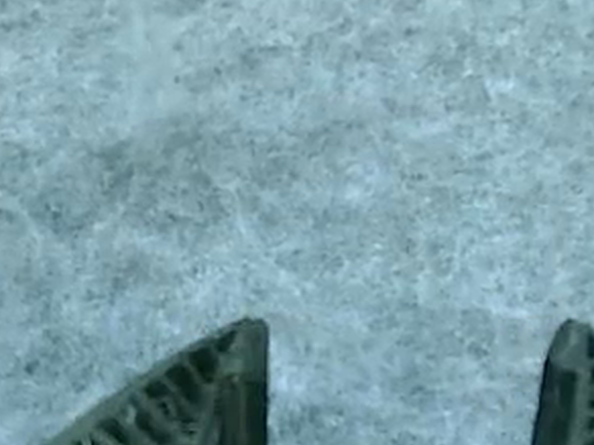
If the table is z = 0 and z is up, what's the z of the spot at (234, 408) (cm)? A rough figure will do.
Relative to the table, the height of the spot at (234, 408) is 4 cm.

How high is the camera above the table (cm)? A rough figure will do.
The lens's height over the table is 15 cm.

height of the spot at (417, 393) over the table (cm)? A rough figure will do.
Relative to the table, the height of the spot at (417, 393) is 0 cm.

